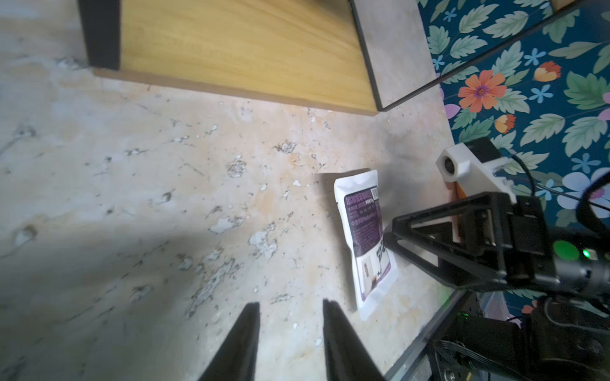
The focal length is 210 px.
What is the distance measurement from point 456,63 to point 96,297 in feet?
2.575

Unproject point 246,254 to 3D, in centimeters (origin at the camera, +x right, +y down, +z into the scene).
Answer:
(-3.5, 4.2, 15.3)

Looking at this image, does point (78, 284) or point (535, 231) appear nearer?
point (78, 284)

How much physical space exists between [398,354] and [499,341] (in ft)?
0.482

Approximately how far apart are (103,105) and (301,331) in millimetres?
191

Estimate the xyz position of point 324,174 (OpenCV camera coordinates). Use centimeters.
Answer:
(3.0, -1.7, 21.7)

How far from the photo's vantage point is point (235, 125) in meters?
0.168

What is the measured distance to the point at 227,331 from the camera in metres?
0.134

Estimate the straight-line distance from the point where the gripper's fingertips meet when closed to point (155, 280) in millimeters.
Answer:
81

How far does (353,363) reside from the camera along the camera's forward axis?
0.059 m

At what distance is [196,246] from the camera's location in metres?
0.135

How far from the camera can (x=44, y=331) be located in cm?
9.2

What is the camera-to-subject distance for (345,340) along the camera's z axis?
68 millimetres

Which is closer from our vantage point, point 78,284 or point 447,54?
point 78,284

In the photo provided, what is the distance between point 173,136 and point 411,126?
15.29 inches

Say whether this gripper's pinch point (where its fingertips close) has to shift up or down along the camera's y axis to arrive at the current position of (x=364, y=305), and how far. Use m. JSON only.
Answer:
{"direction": "down", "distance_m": 0.056}

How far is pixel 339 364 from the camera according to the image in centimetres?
6.3

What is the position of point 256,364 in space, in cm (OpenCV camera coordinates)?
(-2.5, 10.6, 14.1)

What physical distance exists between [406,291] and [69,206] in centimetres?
31.8

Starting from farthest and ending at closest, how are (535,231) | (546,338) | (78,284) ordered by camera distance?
(546,338), (535,231), (78,284)

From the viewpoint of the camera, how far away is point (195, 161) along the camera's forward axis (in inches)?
5.69

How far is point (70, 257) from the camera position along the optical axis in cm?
10.1

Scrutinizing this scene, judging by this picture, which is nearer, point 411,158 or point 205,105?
point 205,105

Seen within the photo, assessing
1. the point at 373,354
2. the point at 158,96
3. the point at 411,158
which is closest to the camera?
the point at 158,96

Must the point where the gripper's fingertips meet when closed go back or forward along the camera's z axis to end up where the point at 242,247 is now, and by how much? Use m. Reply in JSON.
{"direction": "forward", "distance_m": 0.057}

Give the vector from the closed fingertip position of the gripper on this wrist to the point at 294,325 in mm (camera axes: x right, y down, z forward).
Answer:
(-1, 45, 68)

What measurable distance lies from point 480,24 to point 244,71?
0.665 m
